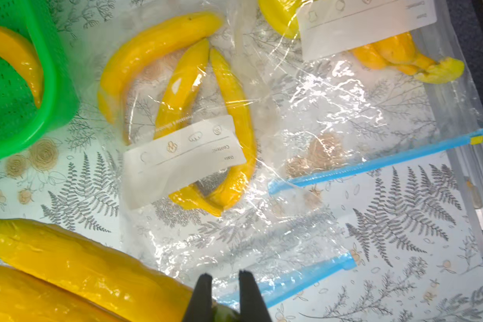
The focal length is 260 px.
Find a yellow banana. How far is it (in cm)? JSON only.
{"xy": [177, 33], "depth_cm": 30.5}
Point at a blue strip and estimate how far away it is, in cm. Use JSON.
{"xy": [431, 149], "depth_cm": 30.9}
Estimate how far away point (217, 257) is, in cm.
32.6
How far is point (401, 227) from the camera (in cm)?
31.5
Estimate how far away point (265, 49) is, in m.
0.331
